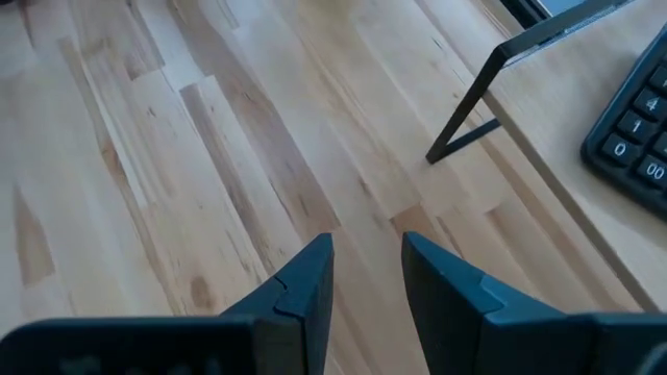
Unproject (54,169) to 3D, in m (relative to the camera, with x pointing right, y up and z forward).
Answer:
(-0.309, 0.021, 0.361)

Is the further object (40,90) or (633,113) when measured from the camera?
(40,90)

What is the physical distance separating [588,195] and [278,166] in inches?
10.75

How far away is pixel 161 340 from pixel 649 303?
0.842 ft

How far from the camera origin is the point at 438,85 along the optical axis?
0.40 m

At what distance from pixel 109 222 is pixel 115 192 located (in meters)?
0.03

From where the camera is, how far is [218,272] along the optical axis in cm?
33.2

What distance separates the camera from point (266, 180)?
0.36 meters

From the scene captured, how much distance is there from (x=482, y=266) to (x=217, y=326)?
1.140 feet

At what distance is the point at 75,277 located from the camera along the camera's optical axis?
1.079ft

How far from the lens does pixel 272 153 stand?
1.218ft

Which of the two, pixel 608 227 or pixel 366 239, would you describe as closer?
pixel 608 227

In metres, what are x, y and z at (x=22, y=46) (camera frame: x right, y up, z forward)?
(-0.384, 0.172, 0.405)

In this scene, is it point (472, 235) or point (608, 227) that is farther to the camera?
point (472, 235)

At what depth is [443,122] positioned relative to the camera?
386 millimetres

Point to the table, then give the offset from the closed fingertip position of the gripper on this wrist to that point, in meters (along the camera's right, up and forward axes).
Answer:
(367, 250), offset (0.017, -0.044, 0.232)

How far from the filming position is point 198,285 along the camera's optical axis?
12.90 inches

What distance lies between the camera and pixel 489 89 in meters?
0.23
